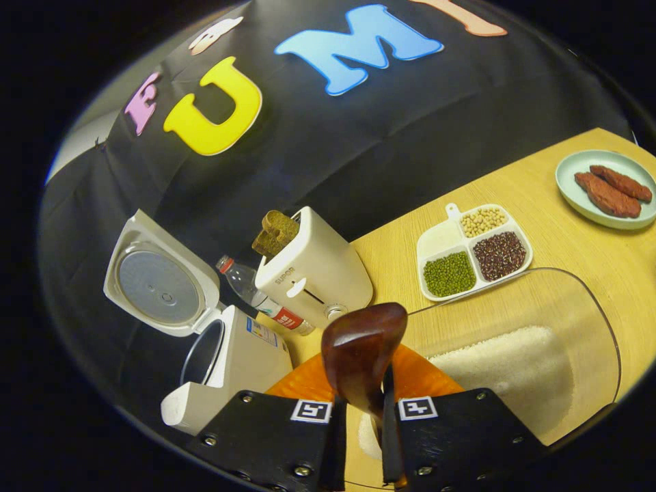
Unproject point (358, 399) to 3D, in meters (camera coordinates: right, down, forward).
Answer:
(0.010, 0.078, 0.075)

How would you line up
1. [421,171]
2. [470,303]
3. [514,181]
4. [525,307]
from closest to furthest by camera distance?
1. [525,307]
2. [470,303]
3. [514,181]
4. [421,171]

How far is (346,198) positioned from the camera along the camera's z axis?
53.4cm

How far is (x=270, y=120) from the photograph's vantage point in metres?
0.444

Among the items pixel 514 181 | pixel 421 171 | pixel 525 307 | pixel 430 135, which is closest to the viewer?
pixel 525 307

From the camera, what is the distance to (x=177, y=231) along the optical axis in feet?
2.203

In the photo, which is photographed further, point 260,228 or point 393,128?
point 260,228

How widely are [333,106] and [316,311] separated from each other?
1.569 ft

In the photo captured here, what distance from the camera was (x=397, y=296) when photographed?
304 mm

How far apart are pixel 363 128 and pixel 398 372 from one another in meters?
0.505

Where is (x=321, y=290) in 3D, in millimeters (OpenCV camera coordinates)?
(-9, 63, 269)

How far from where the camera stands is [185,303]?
1.070 feet

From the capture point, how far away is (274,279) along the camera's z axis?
0.263m

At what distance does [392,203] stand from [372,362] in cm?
50.3

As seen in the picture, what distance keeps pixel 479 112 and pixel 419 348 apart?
1.801 feet

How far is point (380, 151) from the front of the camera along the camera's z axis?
1.471ft

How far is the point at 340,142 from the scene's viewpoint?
455 millimetres

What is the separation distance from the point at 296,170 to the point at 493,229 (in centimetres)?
45.1

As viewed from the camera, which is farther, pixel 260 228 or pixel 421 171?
pixel 260 228

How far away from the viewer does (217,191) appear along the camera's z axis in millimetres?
577

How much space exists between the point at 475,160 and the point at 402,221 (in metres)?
0.256

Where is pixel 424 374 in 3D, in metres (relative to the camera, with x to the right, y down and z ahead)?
(0.045, 0.073, 0.083)

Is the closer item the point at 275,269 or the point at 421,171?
the point at 275,269
